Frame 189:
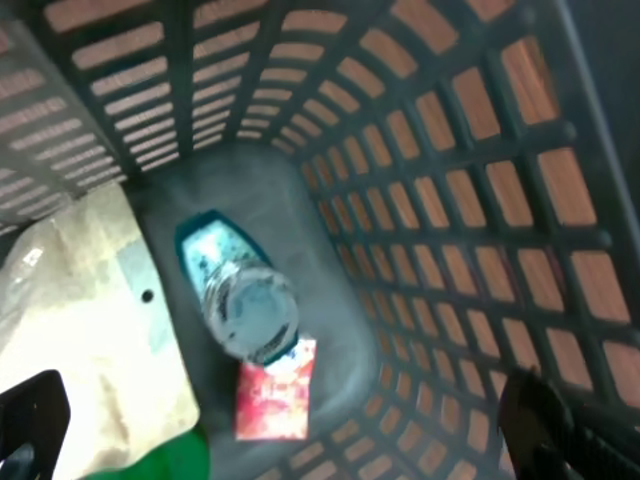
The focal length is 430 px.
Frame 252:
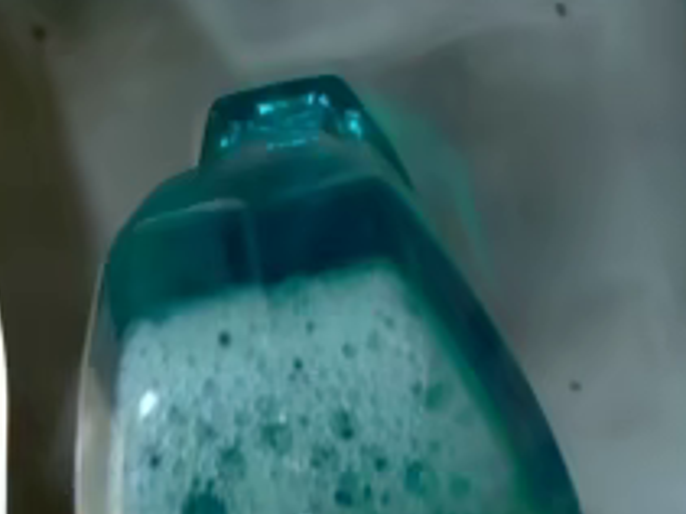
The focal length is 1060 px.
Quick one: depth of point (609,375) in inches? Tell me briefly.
Somewhere near 8.4 inches.
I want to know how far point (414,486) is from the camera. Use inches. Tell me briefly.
Somewhere near 2.9 inches.
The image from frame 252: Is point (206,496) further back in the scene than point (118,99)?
No
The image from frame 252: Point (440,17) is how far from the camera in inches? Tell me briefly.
Around 7.7 inches.
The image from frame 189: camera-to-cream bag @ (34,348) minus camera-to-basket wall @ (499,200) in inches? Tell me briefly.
Roughly 1.6 inches farther from the camera.
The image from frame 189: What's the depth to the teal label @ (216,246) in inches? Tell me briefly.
Estimated at 7.3 inches.
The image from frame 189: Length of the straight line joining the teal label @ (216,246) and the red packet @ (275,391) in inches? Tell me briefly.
About 6.1 inches.
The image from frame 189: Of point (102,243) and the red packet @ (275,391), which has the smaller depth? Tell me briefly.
Should be point (102,243).
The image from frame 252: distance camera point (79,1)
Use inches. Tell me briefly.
Looks like 7.6 inches.
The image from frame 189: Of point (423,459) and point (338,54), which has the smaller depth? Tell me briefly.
Going with point (338,54).
